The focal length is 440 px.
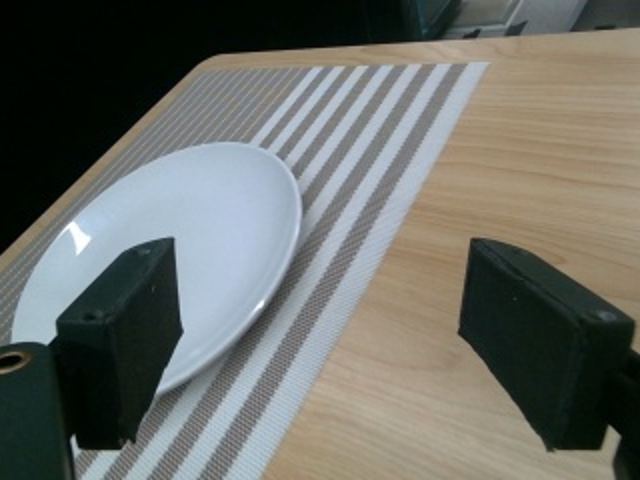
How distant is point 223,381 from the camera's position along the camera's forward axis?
211mm

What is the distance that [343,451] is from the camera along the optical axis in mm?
175

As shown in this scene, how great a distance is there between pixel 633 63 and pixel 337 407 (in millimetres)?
256

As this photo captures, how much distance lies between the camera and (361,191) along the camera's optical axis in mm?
267

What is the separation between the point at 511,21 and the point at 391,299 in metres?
1.567

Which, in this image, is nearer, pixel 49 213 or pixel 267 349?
pixel 267 349

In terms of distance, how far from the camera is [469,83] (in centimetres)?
30.2

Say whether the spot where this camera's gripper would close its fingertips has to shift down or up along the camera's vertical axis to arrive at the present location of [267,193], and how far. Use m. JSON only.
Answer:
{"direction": "up", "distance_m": 0.037}

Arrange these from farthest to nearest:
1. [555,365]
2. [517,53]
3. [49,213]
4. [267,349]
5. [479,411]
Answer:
1. [49,213]
2. [517,53]
3. [267,349]
4. [479,411]
5. [555,365]

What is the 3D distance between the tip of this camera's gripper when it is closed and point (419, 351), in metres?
0.099

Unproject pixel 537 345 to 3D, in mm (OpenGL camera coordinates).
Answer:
(37, -18, -78)

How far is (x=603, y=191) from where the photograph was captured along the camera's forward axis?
0.215 metres

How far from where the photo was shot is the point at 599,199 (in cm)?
21.3

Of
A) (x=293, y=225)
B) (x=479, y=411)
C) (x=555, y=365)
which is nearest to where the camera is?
(x=555, y=365)

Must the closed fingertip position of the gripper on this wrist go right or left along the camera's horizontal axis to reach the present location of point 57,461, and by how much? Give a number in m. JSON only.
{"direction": "left", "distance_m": 0.029}

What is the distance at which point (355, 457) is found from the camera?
0.564ft

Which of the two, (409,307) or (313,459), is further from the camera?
(409,307)

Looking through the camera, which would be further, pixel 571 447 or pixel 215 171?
pixel 215 171

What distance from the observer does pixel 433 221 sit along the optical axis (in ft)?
0.773

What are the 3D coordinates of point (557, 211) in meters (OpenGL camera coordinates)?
(0.112, 0.014, -0.216)

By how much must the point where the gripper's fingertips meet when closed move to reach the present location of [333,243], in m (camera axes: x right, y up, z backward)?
(0.007, 0.005, -0.134)

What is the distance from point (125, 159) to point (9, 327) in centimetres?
18.0

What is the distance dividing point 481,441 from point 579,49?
25.5cm

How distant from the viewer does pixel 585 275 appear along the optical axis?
19.1cm

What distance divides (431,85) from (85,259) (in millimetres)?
279

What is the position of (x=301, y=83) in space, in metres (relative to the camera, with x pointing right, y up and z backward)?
(-0.017, 0.137, -0.378)

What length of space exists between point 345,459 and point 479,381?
0.061 m
